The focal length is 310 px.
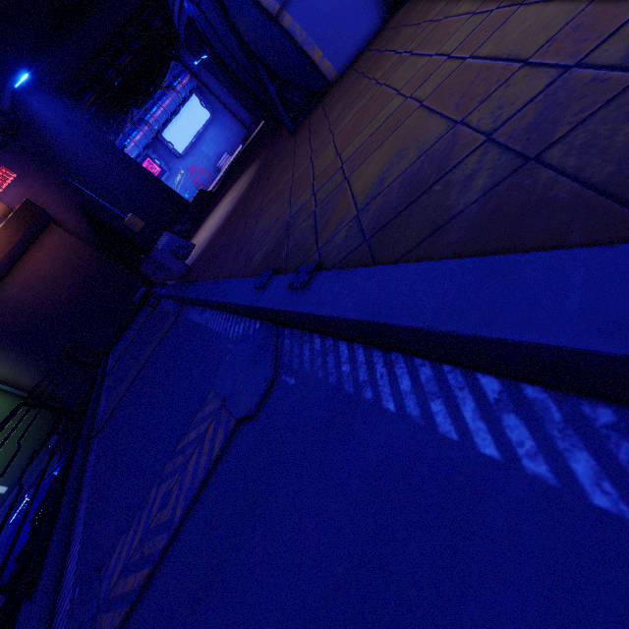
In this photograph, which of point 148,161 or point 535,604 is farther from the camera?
point 148,161

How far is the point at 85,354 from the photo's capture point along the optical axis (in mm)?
14391

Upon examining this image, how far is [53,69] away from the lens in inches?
634

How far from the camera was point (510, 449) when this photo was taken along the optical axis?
38.7 inches

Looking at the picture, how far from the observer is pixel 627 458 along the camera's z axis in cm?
79

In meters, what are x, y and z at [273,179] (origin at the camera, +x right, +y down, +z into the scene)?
(-0.83, -2.76, 6.43)

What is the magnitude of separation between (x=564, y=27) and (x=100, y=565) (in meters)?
5.14

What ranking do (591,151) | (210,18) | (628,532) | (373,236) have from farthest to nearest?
(210,18), (373,236), (591,151), (628,532)

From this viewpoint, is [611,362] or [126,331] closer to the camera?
[611,362]

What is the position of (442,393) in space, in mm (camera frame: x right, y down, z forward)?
(511, 315, 1252)

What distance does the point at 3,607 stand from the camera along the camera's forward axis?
16.6 feet

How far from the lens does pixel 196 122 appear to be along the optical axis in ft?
123

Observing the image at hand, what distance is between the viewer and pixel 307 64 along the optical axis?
721 centimetres

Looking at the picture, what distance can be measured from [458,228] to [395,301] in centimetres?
47

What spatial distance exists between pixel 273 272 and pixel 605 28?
8.54 ft

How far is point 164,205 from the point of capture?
18.3 m

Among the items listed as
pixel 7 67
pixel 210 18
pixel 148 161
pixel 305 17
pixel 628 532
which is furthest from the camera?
pixel 148 161

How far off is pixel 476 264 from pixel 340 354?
0.89 meters

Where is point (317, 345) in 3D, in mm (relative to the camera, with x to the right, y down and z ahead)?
(23, 207, 2100)

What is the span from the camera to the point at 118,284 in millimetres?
14867

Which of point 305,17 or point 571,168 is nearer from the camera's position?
point 571,168

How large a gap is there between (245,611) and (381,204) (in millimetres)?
2418

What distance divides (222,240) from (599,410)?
23.2 ft
